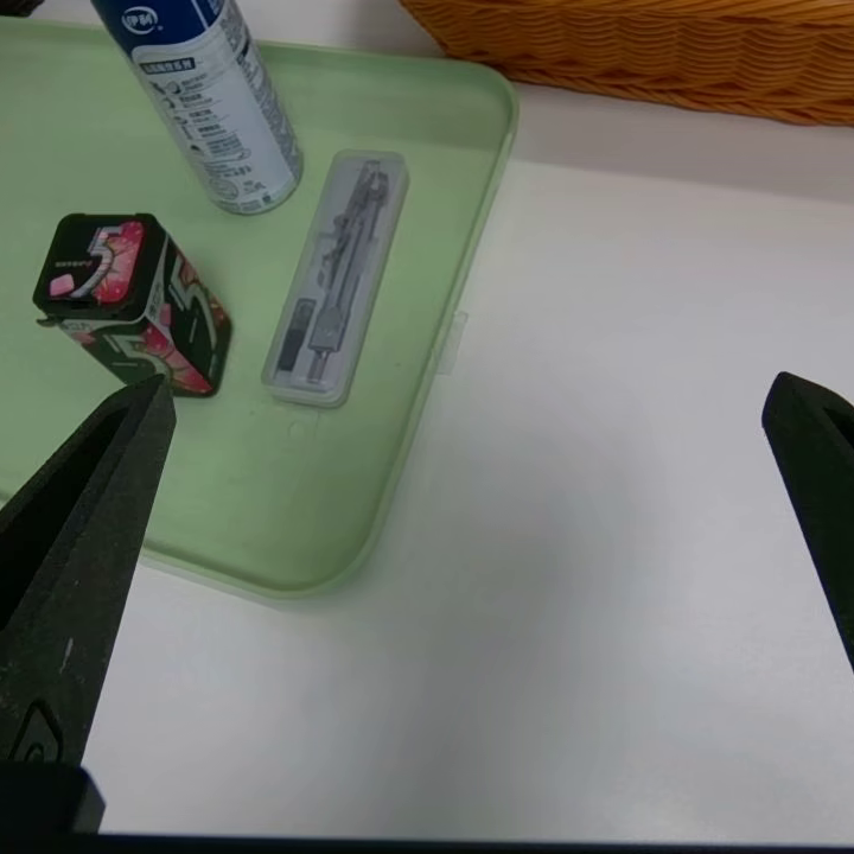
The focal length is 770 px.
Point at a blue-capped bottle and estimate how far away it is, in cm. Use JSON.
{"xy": [185, 37], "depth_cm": 27.8}
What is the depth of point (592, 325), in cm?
32.0
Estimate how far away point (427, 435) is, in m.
0.315
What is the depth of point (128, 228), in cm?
27.8
